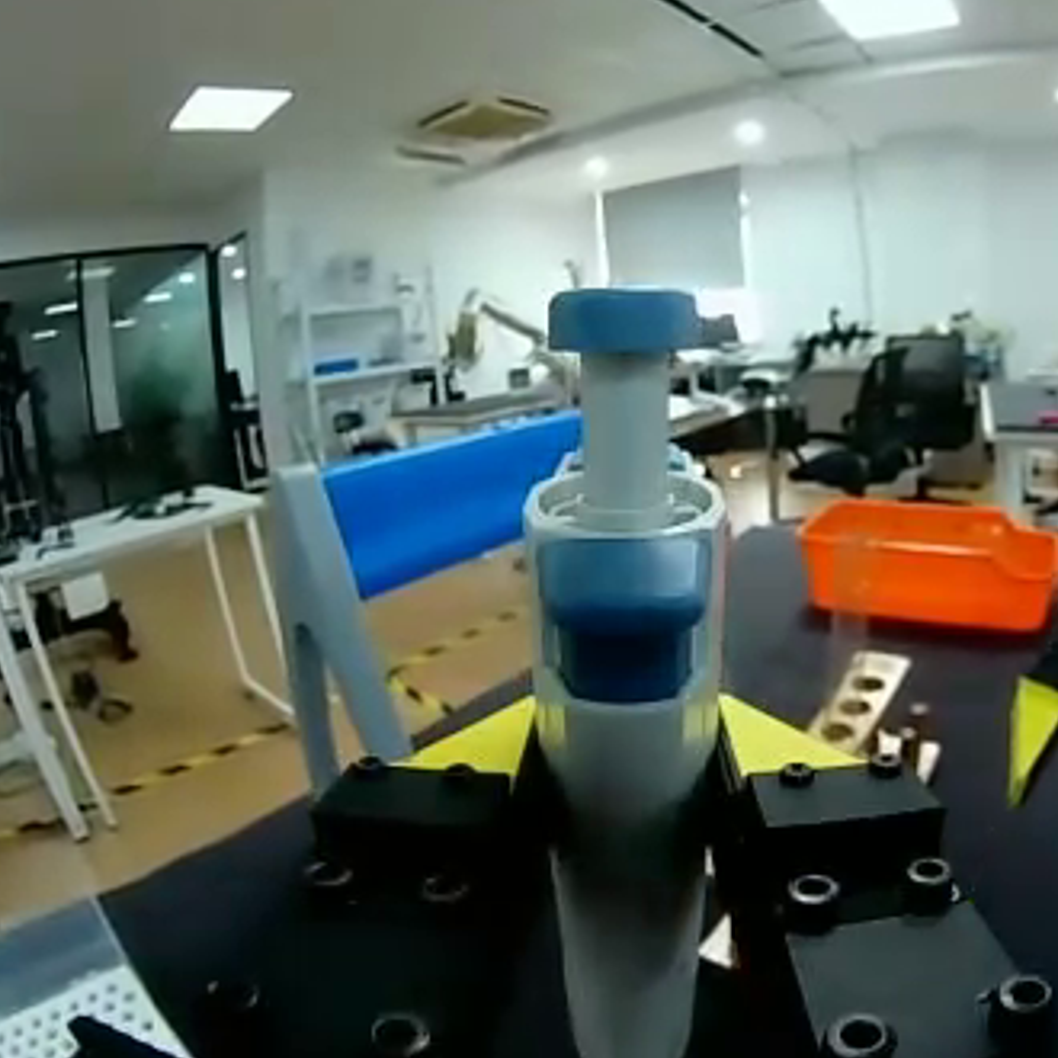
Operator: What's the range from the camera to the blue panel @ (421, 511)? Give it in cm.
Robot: about 35.0 centimetres
